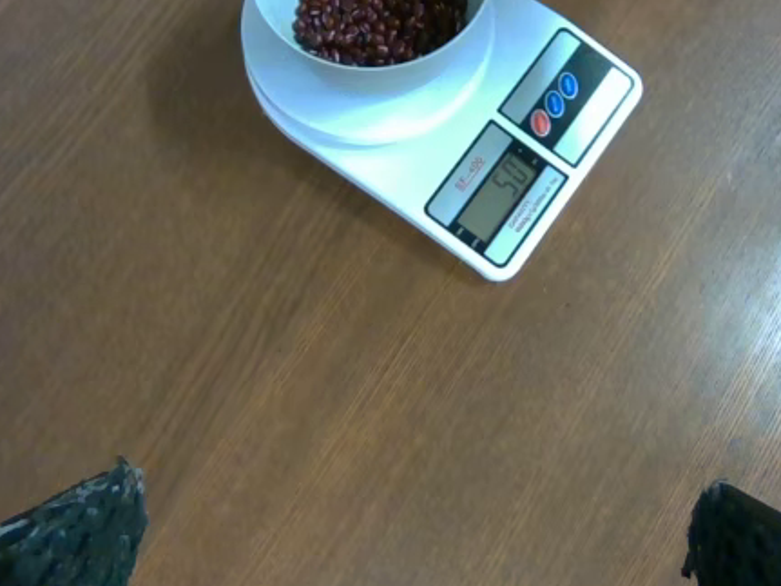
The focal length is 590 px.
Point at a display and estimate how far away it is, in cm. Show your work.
Location: (511, 176)
Edge pixels: (471, 231), (524, 162)
Span in the image = √((524 − 471)² + (231 − 162)²) = 87 px
True span ≈ 5.1 cm
Depth = focal length × true span ÷ span in the image = 590 × 5.1 ÷ 87 = 34.6 cm
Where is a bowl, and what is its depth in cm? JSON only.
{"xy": [356, 75], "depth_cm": 28.4}
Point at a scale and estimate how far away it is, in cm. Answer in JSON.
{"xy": [472, 149], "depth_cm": 33.1}
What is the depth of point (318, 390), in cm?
32.8
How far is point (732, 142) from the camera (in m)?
0.355
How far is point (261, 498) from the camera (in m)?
0.317
